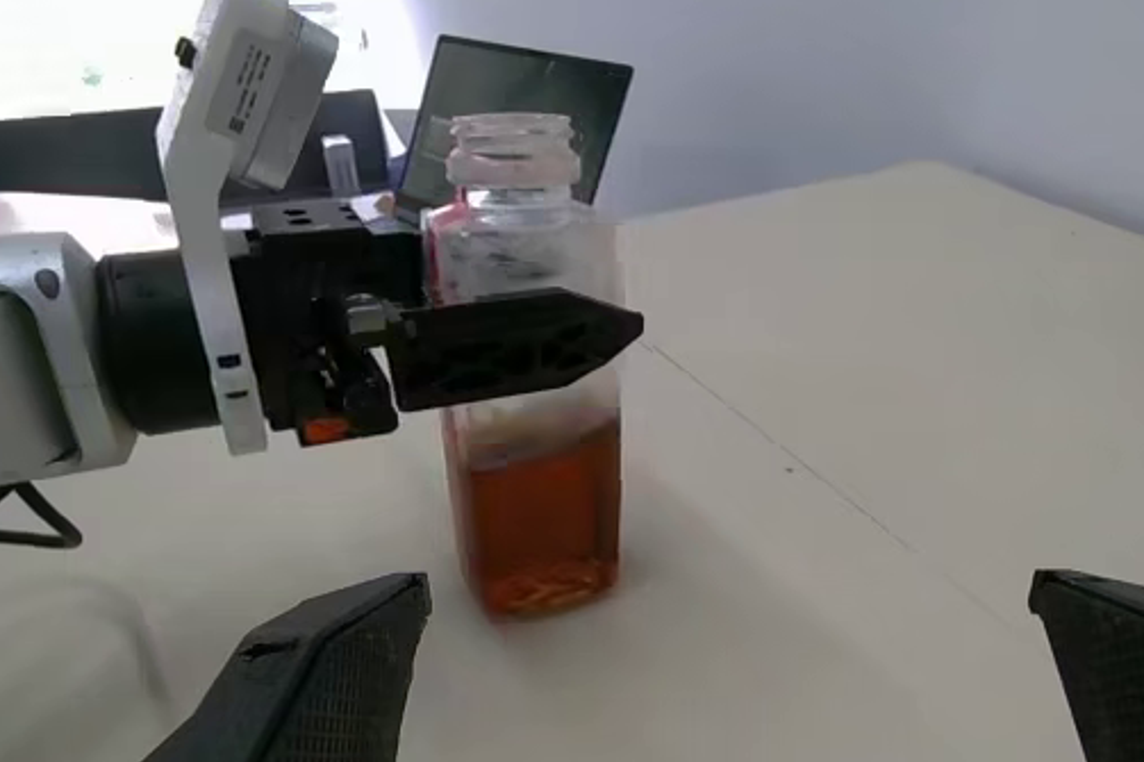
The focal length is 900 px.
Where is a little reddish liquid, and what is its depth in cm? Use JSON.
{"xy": [540, 506], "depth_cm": 29.1}
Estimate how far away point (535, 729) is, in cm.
27.6
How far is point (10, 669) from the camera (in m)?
0.298
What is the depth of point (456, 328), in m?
0.227
